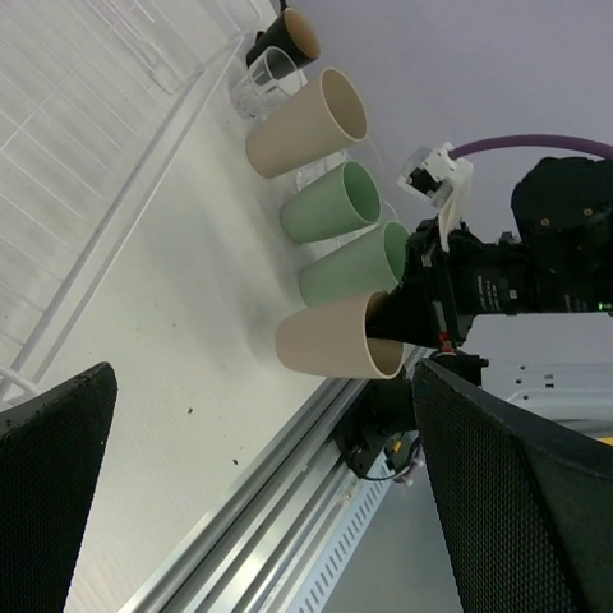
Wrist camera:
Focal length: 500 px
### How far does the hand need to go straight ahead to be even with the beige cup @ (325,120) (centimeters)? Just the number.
40.2

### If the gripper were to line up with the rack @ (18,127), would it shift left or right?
left

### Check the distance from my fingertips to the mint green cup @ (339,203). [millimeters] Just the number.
430

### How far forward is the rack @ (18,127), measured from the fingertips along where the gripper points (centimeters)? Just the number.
28.8

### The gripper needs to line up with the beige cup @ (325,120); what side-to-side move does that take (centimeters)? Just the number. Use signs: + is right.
6.5

